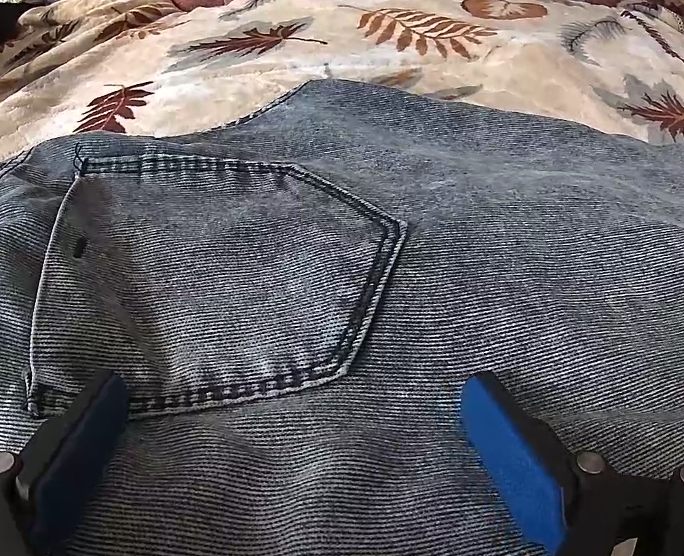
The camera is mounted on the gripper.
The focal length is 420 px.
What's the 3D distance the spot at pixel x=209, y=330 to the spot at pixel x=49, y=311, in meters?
Around 0.051 meters

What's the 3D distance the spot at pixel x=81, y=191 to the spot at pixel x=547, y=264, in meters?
Around 0.180 meters

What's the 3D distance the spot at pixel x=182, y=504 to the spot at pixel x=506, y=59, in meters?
Around 0.328 meters

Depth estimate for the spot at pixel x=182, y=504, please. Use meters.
Around 0.083 meters

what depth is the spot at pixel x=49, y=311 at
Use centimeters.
Around 10.2 centimeters

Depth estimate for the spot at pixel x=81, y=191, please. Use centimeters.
Around 13.9 centimeters

